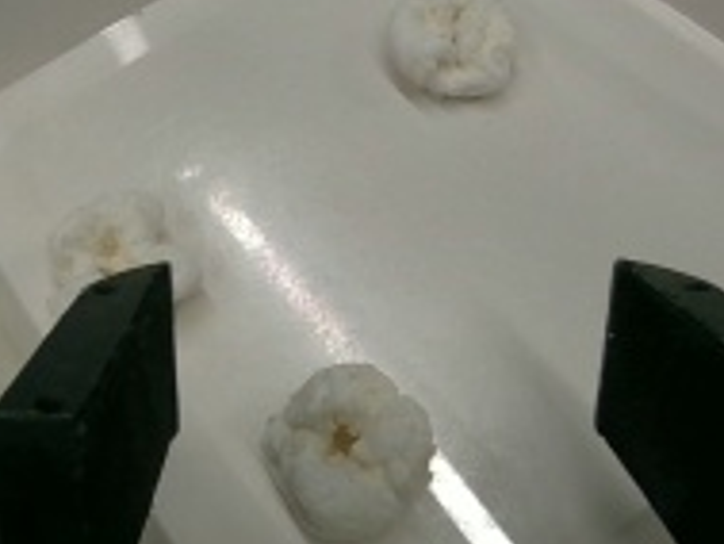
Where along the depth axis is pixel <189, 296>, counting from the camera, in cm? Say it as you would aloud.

thirteen centimetres

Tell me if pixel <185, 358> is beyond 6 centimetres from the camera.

yes

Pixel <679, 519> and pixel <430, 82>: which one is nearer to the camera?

pixel <679, 519>

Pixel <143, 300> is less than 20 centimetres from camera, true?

yes

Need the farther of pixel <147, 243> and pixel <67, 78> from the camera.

pixel <67, 78>

